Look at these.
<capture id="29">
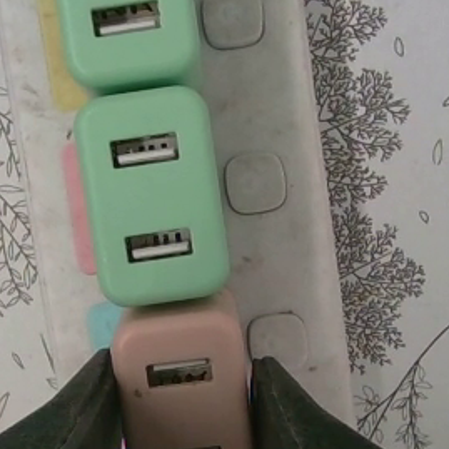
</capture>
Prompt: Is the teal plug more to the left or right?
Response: Left

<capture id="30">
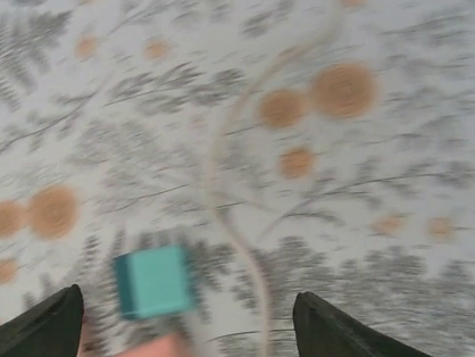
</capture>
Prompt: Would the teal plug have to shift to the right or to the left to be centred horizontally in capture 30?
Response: Right

